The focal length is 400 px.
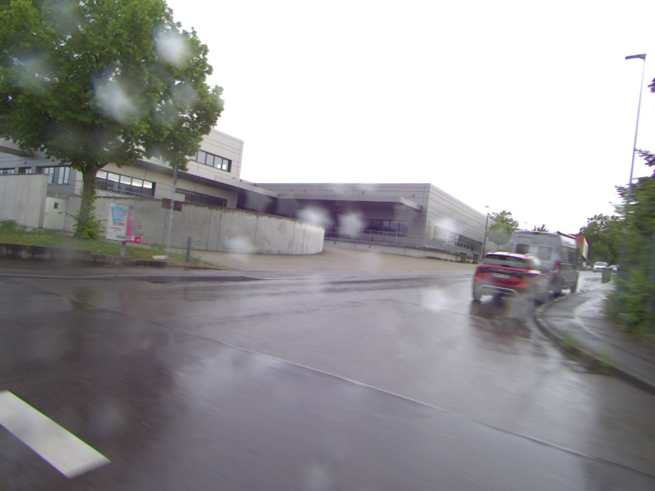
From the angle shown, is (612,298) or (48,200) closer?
(612,298)

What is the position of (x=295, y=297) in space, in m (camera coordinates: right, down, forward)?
(-0.77, 1.21, 9.74)

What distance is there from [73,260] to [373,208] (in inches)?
1368

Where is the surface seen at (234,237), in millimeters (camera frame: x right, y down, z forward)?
(-5043, -386, 22173)

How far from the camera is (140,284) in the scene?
31.6 feet

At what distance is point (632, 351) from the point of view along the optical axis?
6891mm

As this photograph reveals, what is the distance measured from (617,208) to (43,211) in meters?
31.4

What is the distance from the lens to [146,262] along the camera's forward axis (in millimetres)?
11906

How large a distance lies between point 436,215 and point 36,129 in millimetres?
34860

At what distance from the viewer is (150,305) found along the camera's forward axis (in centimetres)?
756

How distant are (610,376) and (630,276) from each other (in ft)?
15.5

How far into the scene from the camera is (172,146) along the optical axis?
1568 cm

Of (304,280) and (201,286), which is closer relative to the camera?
(201,286)

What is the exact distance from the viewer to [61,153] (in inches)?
536

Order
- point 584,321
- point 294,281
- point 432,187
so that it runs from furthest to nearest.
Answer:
point 432,187, point 294,281, point 584,321

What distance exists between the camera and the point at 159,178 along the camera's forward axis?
3627 cm

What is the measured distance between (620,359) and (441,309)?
4.22m

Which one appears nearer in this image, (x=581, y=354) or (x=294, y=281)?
(x=581, y=354)

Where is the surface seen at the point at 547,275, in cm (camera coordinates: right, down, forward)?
(716, 96, 1300)

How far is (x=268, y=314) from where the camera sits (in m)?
7.68

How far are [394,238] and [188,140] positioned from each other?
1148 inches

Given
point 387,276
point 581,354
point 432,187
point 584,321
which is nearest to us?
point 581,354

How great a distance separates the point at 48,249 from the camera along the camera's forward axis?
10.9 m
